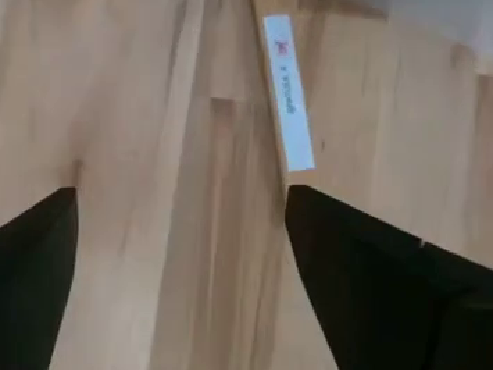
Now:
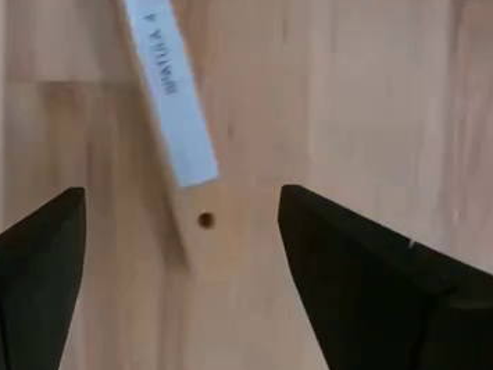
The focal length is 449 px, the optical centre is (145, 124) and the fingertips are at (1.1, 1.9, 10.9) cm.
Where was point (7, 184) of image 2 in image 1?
[183, 154]
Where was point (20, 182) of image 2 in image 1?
[190, 157]
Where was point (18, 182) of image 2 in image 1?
[189, 156]
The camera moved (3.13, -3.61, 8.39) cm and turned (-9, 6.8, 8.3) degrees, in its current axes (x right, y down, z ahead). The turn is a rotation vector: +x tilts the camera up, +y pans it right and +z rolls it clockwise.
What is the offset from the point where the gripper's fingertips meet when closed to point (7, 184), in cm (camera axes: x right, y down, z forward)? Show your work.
Same point in image 1: (183, 154)
Lens distortion: small
Without the rotation = (183, 154) rotated by (9, -6.8, -8.3) degrees = (129, 82)
Parallax in x = 129 − 7 = 122 px
Pixels from centre = 129 − 145 = -16 px
Depth = (focal length × move right − pixels from centre × move ahead) ÷ parallax = (449 × 3.13 − (-16) × 8.39) ÷ 122 = (1405.37 − (-134.24)) ÷ 122 = 1539.61 ÷ 122 = 12.6 cm
Right of the camera = (x − centre x) × depth ÷ focal length = (7 − 145) × 12.6 ÷ 449 = -3.9 cm
Down from the camera = (y − centre y) × depth ÷ focal length = (184 − 124) × 12.6 ÷ 449 = 1.7 cm
Offset = (right, down, depth) − fingertips = (-3.9, 1.7, 12.6) − (1.1, 1.9, 10.9) = (-5.0, -0.2, 1.7) cm
Would closing now pinch that exact spot? no
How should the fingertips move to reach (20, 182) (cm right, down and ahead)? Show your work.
Same point in image 1: (190, 157)
Lens distortion: small
Without the rotation = (190, 157) rotated by (9, -6.8, -8.3) degrees = (136, 84)
Parallax in x = 136 − 20 = 116 px
Pixels from centre = 136 − 145 = -9 px
Depth = (focal length × move right − pixels from centre × move ahead) ÷ parallax = (449 × 3.13 − (-9) × 8.39) ÷ 116 = (1405.37 − (-75.51)) ÷ 116 = 1480.88 ÷ 116 = 12.8 cm
Right of the camera = (x − centre x) × depth ÷ focal length = (20 − 145) × 12.8 ÷ 449 = -3.6 cm
Down from the camera = (y − centre y) × depth ÷ focal length = (182 − 124) × 12.8 ÷ 449 = 1.7 cm
Offset = (right, down, depth) − fingertips = (-3.6, 1.7, 12.8) − (1.1, 1.9, 10.9) = (-4.7, -0.2, 1.9) cm
Would closing now pinch that exact spot? no
